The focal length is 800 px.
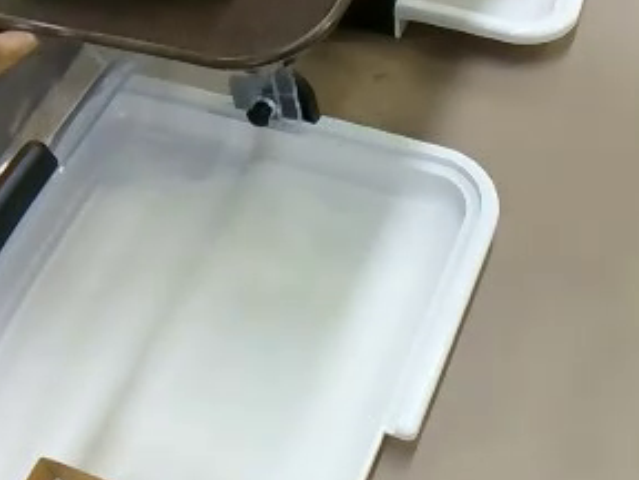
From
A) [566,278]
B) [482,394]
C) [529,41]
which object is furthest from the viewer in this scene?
[529,41]

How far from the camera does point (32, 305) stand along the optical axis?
18.85 inches

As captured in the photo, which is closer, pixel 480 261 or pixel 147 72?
pixel 480 261

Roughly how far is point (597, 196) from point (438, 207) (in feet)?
0.342

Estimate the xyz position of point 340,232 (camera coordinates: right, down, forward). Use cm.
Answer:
(1.2, -0.5, 47.9)

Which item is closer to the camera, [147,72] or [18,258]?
[18,258]

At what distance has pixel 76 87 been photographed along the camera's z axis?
565 mm

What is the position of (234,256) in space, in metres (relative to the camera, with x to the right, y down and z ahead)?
(-0.051, 0.010, 0.479)

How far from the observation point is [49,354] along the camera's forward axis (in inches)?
18.03

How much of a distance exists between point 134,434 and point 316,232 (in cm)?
15.9

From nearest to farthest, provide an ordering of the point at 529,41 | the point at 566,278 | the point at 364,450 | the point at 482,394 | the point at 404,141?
the point at 364,450 → the point at 482,394 → the point at 566,278 → the point at 404,141 → the point at 529,41

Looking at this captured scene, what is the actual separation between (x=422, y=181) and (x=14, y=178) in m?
0.256

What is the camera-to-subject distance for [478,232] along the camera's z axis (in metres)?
0.447

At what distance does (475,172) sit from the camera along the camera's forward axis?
46.9cm

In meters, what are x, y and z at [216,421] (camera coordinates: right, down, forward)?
(-0.056, 0.096, 0.422)

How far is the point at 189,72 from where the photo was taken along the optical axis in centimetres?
57.5

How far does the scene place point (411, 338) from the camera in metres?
0.433

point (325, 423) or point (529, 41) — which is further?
point (529, 41)

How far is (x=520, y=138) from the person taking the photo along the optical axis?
0.516m

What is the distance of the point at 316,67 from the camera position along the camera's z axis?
1.867 feet

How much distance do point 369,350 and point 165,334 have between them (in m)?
0.118

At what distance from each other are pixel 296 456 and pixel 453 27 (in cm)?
31.6

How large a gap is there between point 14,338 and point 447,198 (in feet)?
0.907
